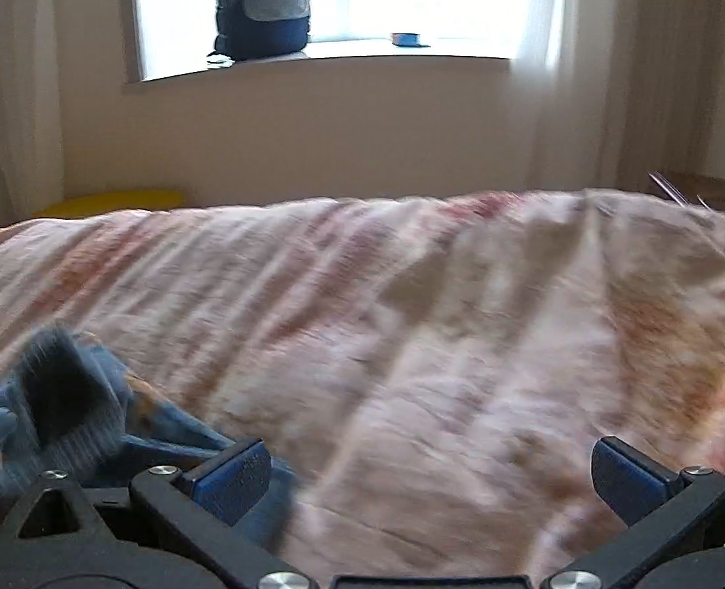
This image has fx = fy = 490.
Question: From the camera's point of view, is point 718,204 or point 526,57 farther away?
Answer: Point 526,57.

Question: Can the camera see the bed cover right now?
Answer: Yep.

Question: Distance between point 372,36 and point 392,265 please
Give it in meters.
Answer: 1.85 metres.

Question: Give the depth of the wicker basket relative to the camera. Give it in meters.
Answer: Can't see any wicker basket.

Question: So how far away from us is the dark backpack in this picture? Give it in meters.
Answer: 1.44 metres.

